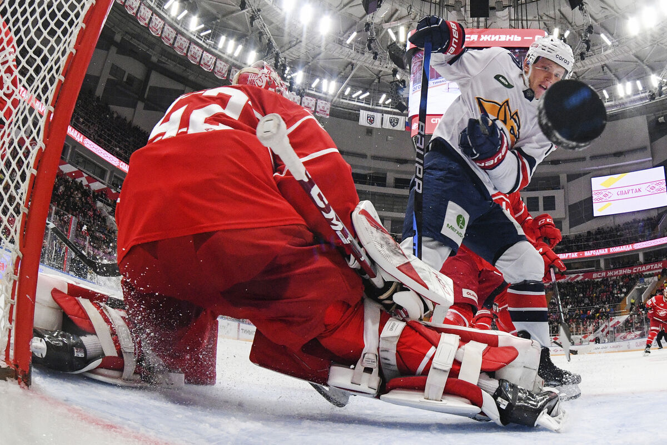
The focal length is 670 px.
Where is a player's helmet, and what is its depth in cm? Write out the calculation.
Position in the image: (261, 78)
Edges: (239, 71), (287, 85)
Size in pixels = sqrt((287 - 239)^2 + (85 - 71)^2) = 50 px
True size ≈ 20.9 cm
Distance = focal length * true size / size in pixels = 670 * 20.9 / 50 = 280.1 cm
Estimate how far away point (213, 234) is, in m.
2.138
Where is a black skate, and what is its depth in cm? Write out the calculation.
Position in the image: (528, 406)
Edges: (493, 395), (564, 417)
Size in pixels = sqrt((564 - 493)^2 + (417 - 395)^2) = 74 px
True size ≈ 23.9 cm
Distance = focal length * true size / size in pixels = 670 * 23.9 / 74 = 216.4 cm
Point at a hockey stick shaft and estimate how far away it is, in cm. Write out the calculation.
Position in the image: (420, 154)
Edges: (414, 255), (428, 39)
Size in pixels = sqrt((428 - 414)^2 + (255 - 39)^2) = 216 px
True size ≈ 107.6 cm
Distance = focal length * true size / size in pixels = 670 * 107.6 / 216 = 333.8 cm
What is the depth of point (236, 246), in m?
2.141
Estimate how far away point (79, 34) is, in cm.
205.2
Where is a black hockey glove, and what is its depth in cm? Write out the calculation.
Position in the image: (439, 35)
Edges: (416, 30), (464, 40)
Size in pixels = sqrt((464 - 416)^2 + (40 - 30)^2) = 49 px
True size ≈ 24.8 cm
Distance = focal length * true size / size in pixels = 670 * 24.8 / 49 = 339.1 cm
